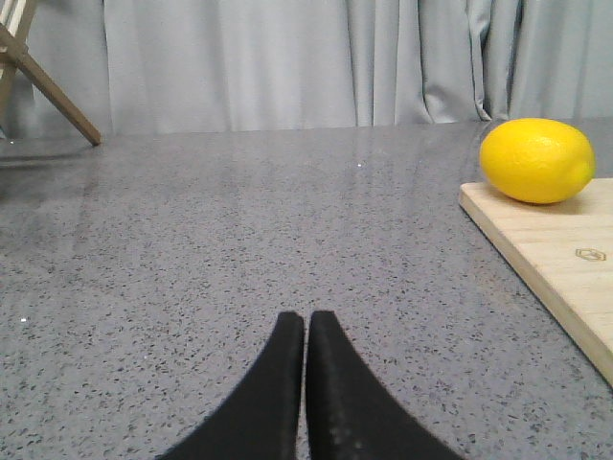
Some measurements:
Question: In this picture, how far from the camera is the point at (152, 133), in millimeters?
Answer: Along the camera's viewing axis, the point at (152, 133) is 735 mm out.

Question: Tell me the distance between the camera and the point at (14, 364). Measure in millimeters.
Answer: As far as I can tell, the point at (14, 364) is 249 mm from the camera.

Question: Depth to the point at (522, 46), please. Measure in millimeters.
Answer: The point at (522, 46) is at a depth of 692 mm.

